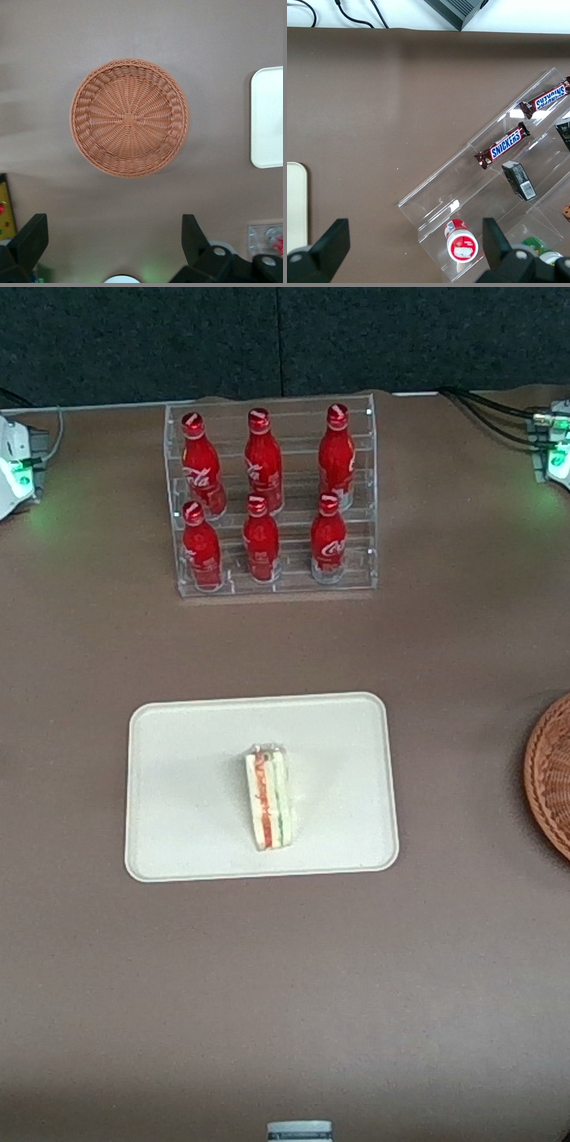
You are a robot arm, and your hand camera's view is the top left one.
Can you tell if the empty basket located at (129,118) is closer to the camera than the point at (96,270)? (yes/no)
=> yes
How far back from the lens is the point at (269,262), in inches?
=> It's about 3.7 inches away.
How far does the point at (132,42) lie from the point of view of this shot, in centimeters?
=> Approximately 57.8 centimeters.
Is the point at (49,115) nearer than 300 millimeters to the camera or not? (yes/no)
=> no
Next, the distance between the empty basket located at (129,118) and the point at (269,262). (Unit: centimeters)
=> I get 52.7 centimeters.
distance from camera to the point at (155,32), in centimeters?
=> It's roughly 57.5 centimeters from the lens.
